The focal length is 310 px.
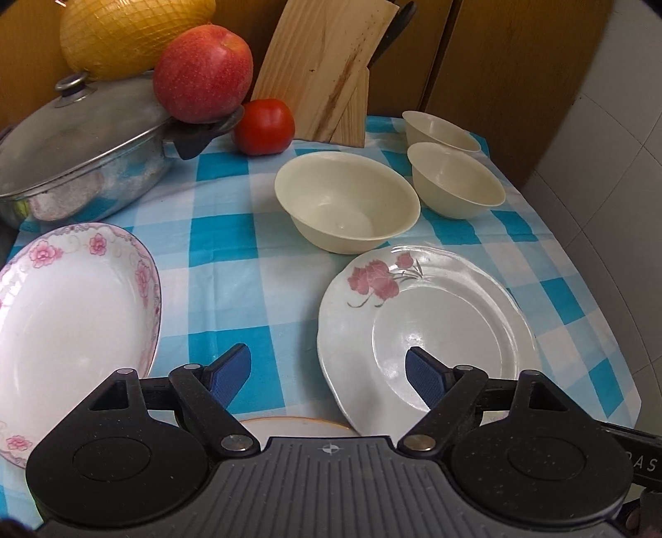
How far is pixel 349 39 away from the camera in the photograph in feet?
0.831

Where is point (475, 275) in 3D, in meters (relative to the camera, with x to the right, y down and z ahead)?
(0.120, -0.004, 0.239)

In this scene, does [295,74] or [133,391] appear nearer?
[133,391]

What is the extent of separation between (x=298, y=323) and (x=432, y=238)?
15.5 cm

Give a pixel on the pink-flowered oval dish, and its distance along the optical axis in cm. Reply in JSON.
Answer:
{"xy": [70, 315], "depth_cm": 16.2}

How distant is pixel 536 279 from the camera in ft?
0.915

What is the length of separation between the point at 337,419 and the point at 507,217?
12.58 inches

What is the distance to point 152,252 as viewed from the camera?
8.53 inches

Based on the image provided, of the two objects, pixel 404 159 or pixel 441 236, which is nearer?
pixel 441 236

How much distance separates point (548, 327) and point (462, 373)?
213 mm

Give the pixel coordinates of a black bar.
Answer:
(632, 457)

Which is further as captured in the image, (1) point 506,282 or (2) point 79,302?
(1) point 506,282

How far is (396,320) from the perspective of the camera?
8.23 inches

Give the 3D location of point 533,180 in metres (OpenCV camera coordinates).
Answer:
(0.495, -0.245, 0.613)

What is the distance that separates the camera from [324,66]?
27.9 centimetres

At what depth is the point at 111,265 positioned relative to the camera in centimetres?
18.5

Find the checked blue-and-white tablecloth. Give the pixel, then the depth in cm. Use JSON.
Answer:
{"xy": [232, 232], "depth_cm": 24.3}

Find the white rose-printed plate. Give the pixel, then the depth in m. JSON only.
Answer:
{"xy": [447, 327], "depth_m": 0.213}

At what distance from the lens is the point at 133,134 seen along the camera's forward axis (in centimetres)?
17.5

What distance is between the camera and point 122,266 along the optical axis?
0.183 m

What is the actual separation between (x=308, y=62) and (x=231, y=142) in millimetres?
129
